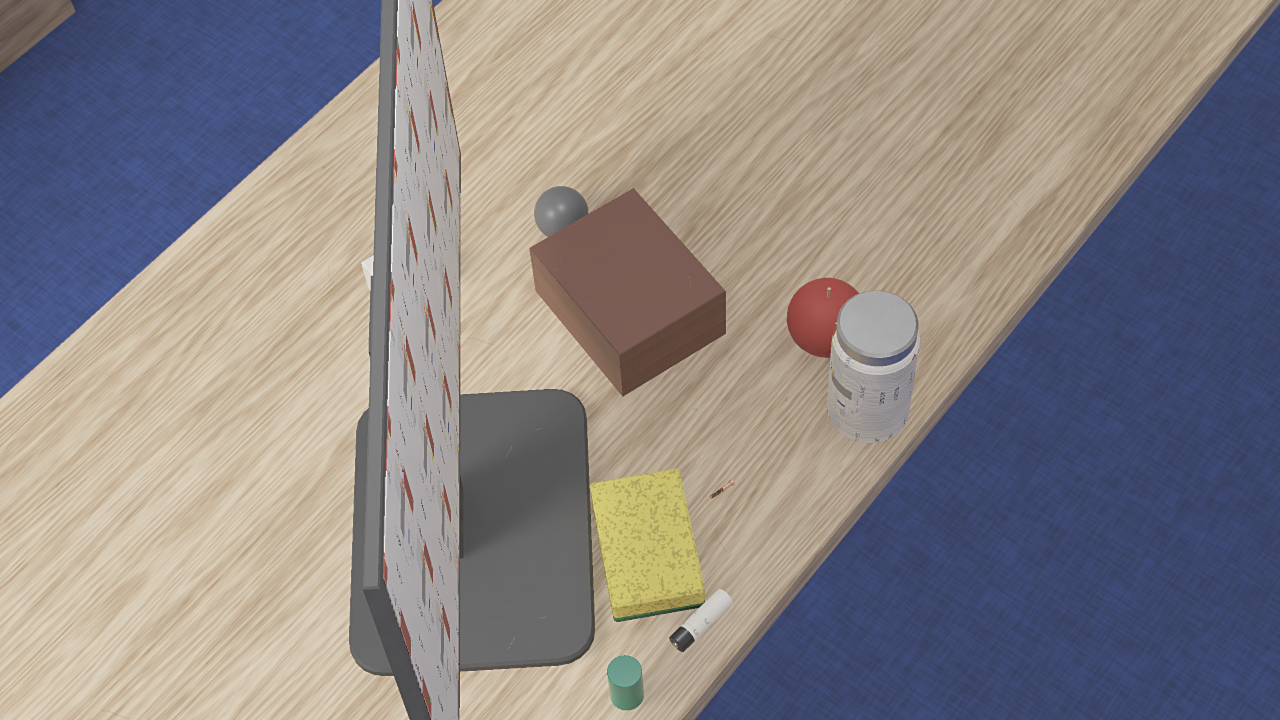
Estimate how far from the lens the ball near (559, 209) is. I need it in feet. Answer: 4.9 feet
Which is farther out, the monitor near (418, 436) or the battery near (700, 620)? Answer: the battery
depth of pixel (604, 310)
I need it in feet. Answer: 4.7 feet
how far away is the jar near (872, 366) from the camera in this shot
I need it in feet. Answer: 4.4 feet
